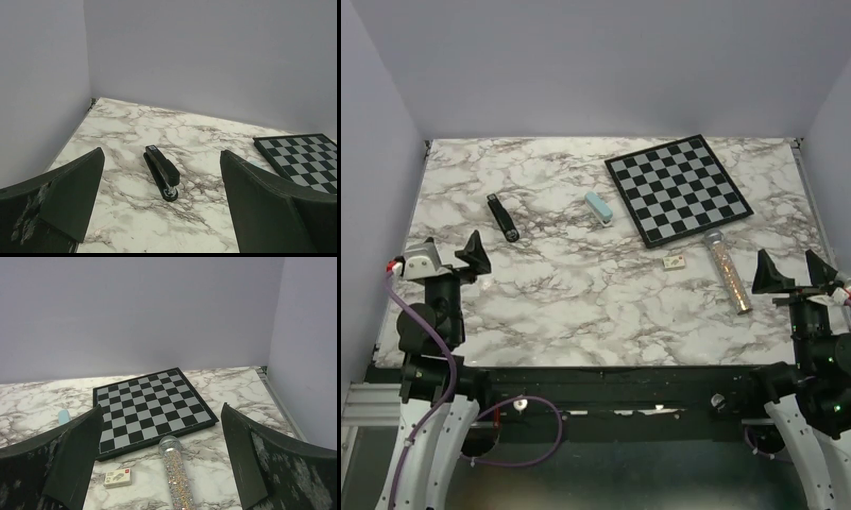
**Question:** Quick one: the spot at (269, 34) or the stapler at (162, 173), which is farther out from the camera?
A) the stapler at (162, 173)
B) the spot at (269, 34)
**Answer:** B

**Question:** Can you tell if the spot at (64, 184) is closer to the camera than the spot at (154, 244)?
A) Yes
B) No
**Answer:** A

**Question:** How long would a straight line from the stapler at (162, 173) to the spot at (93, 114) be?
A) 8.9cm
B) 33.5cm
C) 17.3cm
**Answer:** B

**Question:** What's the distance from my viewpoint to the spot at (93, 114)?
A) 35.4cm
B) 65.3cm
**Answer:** B

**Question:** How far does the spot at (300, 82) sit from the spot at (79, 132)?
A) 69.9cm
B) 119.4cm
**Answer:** A

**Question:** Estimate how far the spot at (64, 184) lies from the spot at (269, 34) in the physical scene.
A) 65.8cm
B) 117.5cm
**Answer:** A

